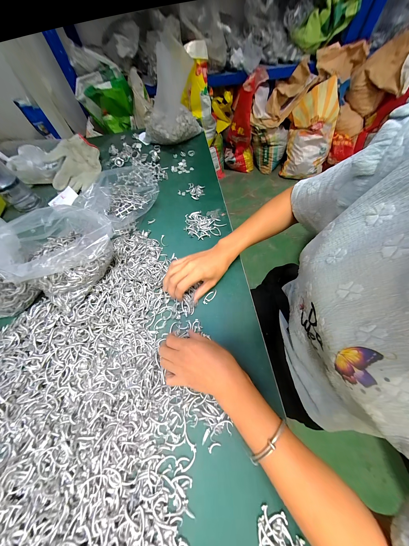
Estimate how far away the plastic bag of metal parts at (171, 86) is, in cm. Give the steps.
Endpoints: (167, 30), (167, 145)
Actual size ≈ 32.2 cm
Size in pixels = 145 − 30 = 115 px
Focal length ≈ 180 px
Depth = focal length × actual size ÷ size in pixels = 180 × 32.2 ÷ 115 = 50.4 cm
